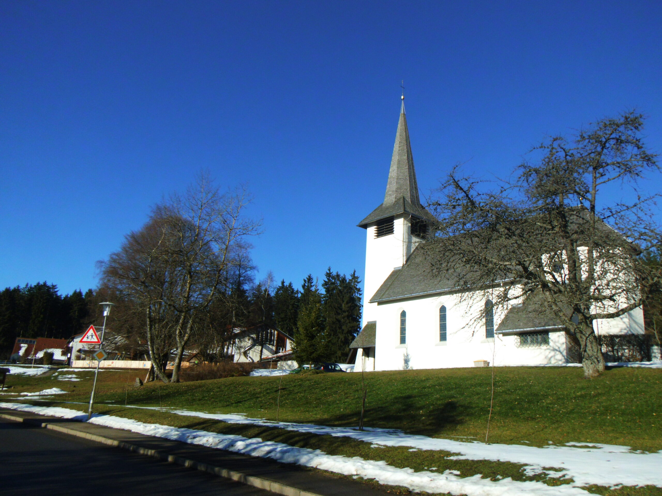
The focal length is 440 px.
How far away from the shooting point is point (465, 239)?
17.0 meters

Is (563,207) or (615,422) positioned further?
(563,207)

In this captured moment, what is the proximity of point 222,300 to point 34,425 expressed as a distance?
1668 centimetres

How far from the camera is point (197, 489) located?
7.23 m

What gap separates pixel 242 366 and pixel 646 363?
29543 millimetres

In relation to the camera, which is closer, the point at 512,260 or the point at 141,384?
the point at 512,260

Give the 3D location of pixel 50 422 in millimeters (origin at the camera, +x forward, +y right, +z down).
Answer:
(14820, -9420, 5864)

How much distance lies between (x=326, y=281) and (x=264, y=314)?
55.9 ft

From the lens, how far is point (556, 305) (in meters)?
16.3

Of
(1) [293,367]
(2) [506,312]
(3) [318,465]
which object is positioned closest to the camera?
(3) [318,465]

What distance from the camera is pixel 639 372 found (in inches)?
677

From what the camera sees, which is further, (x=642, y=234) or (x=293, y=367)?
(x=293, y=367)

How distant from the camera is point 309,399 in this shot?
829 inches

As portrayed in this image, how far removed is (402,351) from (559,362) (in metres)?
11.5

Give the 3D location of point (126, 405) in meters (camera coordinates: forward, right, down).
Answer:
(20.59, -9.54, 7.39)

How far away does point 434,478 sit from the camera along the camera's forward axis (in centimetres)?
717

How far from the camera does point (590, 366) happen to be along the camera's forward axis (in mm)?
17422

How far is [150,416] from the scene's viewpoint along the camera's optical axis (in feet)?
50.4

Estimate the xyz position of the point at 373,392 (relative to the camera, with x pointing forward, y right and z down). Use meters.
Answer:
(20.78, 1.98, 6.80)

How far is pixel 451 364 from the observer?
29.1 m

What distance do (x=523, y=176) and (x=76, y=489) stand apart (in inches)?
669

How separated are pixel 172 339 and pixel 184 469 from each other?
28.7 m

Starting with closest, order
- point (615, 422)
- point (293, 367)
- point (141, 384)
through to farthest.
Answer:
point (615, 422)
point (141, 384)
point (293, 367)
